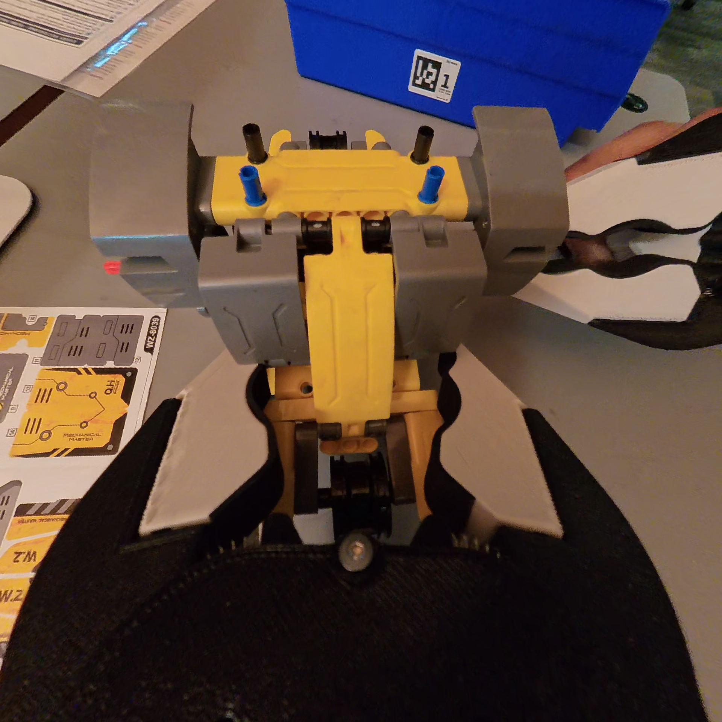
How far into the scene is the spot at (59, 351), counting from the camera (metres)? Number only.
0.185
What's the depth to the spot at (104, 514) (metres)? Number only.
0.061
How far from the camera would you say the spot at (533, 519) is (metres)? Number only.
0.061
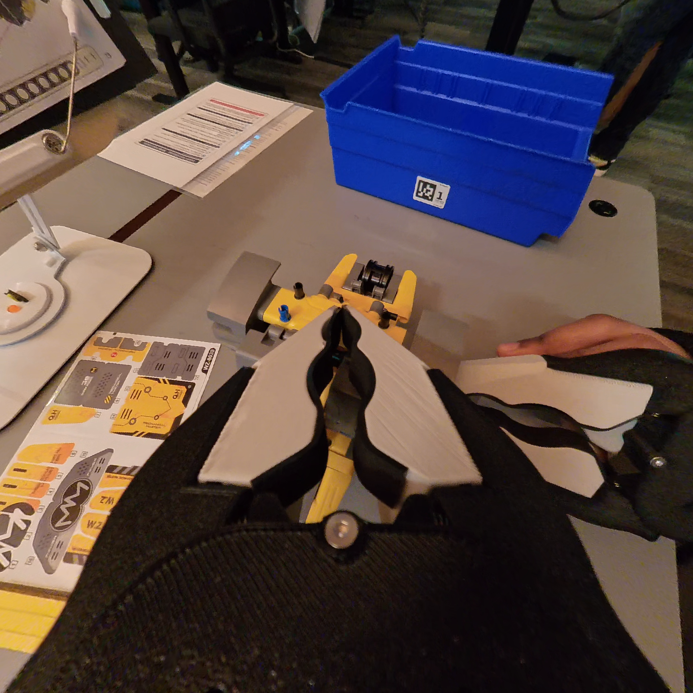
How far into the scene is the spot at (370, 348), counting from the camera (metres)? Number only.
0.107
What's the depth to the spot at (356, 214) (metres)? Number only.
0.375
How far from the camera would you say the spot at (189, 61) is (metres)? Number only.
2.234
